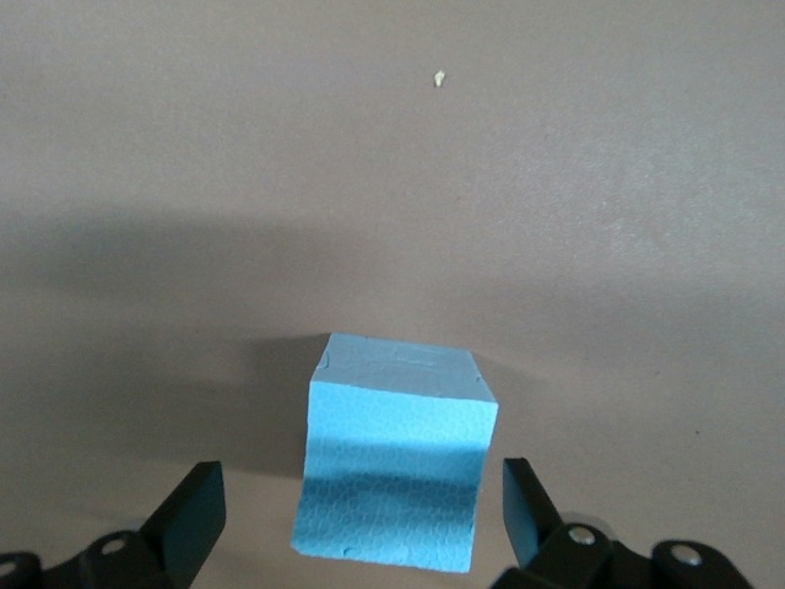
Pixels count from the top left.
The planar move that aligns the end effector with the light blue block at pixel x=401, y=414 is 1.2 cm to the right and 2.7 cm up.
